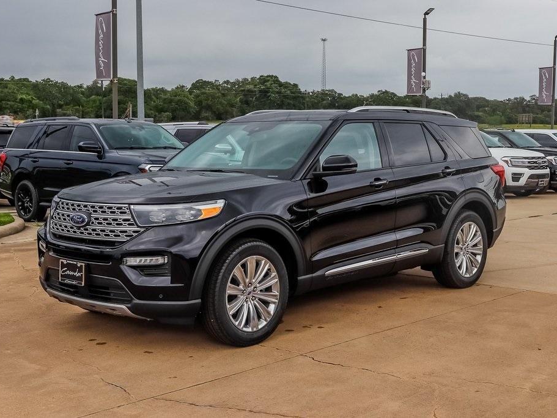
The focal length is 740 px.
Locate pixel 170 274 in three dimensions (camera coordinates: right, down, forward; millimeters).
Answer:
(-730, 441, 5000)

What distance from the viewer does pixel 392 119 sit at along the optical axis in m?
6.91

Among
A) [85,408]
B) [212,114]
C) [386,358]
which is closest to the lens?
[85,408]

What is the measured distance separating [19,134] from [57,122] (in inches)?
42.4

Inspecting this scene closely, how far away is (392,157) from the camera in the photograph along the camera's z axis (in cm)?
674

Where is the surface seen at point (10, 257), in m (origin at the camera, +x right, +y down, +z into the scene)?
(-3.39, 0.61, 9.37)

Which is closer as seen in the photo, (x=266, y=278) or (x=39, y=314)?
(x=266, y=278)

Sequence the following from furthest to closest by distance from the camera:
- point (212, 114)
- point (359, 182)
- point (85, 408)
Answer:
1. point (212, 114)
2. point (359, 182)
3. point (85, 408)

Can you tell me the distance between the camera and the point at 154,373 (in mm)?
4859

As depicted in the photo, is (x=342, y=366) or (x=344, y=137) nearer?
(x=342, y=366)

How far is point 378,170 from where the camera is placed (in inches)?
258

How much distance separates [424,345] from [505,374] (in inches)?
29.9

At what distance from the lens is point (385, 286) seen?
24.7 ft

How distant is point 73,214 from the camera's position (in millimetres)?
5320

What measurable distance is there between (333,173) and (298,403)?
2.12 meters

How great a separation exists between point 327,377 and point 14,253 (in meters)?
6.29

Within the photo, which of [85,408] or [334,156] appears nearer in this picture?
[85,408]

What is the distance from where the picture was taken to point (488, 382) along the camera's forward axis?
15.1 ft

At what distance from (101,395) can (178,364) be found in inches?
27.4

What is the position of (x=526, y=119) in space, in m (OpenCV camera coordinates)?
(19.51, -7.06, 58.42)

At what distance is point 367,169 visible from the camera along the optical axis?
6.48 metres

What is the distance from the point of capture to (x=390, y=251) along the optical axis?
6.53 m

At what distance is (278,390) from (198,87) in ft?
175
